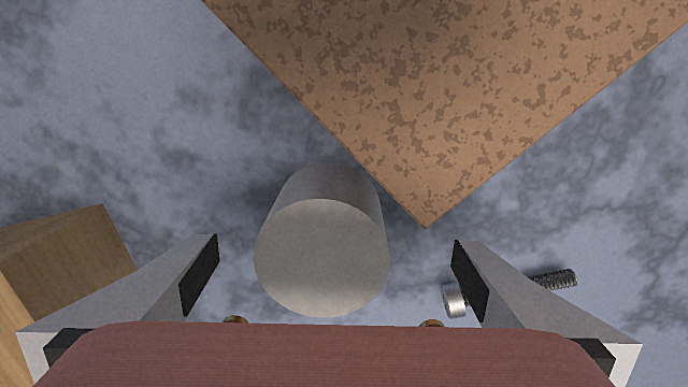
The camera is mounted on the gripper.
The block at (x=53, y=274) appears at a camera distance of 0.127 metres.
The cylinder at (x=324, y=242) and the bolt at (x=459, y=300) differ in depth, and the closer of them is the cylinder.
distance from the block at (x=53, y=274) to the bolt at (x=459, y=300) is roughly 0.155 metres
Measured from the camera, point (x=584, y=301) sits behind point (x=331, y=40) by 0.092 metres.
Relative to the camera, point (x=663, y=181) sits at a depth of 0.148 metres.
The distance from the camera to point (x=684, y=167) is 0.146 metres.
Going straight from the cylinder at (x=324, y=242) to point (x=584, y=301) covers 0.136 metres.
